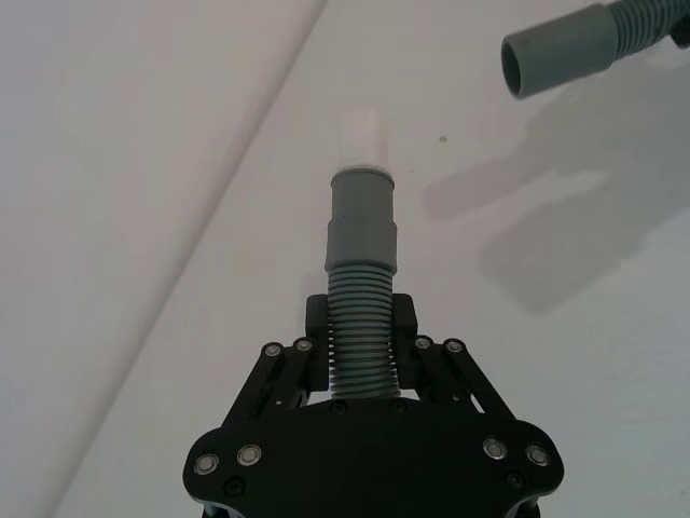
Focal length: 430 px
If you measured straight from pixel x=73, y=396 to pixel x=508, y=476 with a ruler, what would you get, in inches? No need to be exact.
13
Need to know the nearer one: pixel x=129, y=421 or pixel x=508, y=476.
pixel x=508, y=476
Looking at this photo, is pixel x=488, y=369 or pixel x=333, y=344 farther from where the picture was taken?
pixel x=488, y=369
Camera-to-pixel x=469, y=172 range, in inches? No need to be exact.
11
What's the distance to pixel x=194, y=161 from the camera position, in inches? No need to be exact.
14
